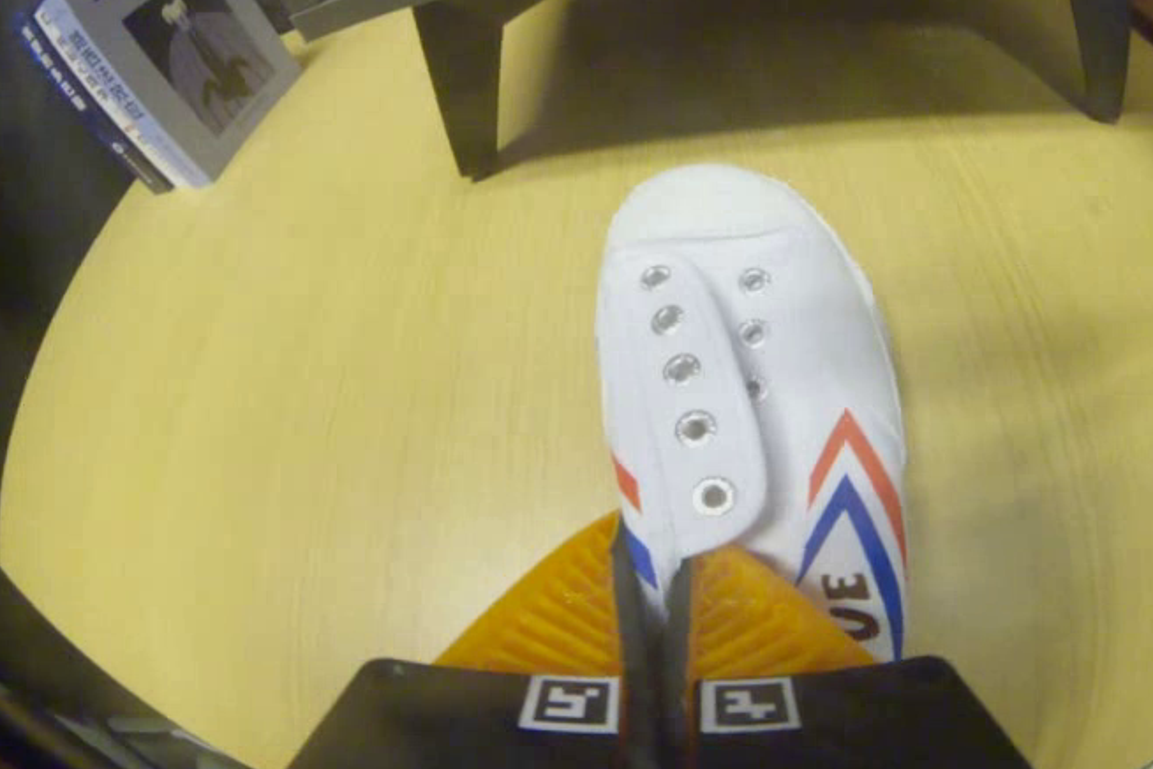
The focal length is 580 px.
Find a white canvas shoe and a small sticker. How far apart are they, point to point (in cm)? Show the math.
White canvas shoe: at (753, 418), depth ≈ 12.9 cm
Small sticker: at (572, 701), depth ≈ 6.5 cm
Offset in the image plane ≈ 5.0 cm
Depth offset = 12.9 − 6.5 = 6.4 cm
Distance = √(offset in the image plane² + depth offset²) = √(5.0² + 6.4²) = 8.1 cm
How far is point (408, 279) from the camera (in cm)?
23.5
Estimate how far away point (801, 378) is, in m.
0.138
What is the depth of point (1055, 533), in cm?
13.2
